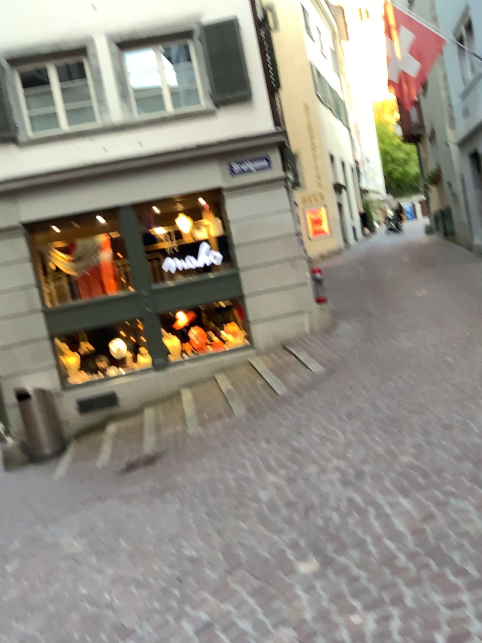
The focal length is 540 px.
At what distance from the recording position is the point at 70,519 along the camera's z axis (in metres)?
4.74

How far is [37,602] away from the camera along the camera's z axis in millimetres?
3420

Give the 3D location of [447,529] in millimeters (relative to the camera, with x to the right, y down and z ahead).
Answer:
(1059, 1101, 2752)

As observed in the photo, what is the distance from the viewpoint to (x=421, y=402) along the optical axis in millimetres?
4926

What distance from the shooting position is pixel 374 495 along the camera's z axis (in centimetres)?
341

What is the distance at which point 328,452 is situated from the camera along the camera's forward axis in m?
4.44

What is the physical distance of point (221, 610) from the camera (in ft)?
8.72

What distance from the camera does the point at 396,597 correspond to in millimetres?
2348

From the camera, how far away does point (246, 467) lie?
478 centimetres

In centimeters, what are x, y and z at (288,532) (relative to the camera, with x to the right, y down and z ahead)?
(30, 133, 328)

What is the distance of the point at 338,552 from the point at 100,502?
282cm

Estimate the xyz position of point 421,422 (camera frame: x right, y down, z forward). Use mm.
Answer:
(1506, 889, 4453)

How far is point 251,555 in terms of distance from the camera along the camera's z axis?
313 cm

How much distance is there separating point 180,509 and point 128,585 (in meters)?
1.03
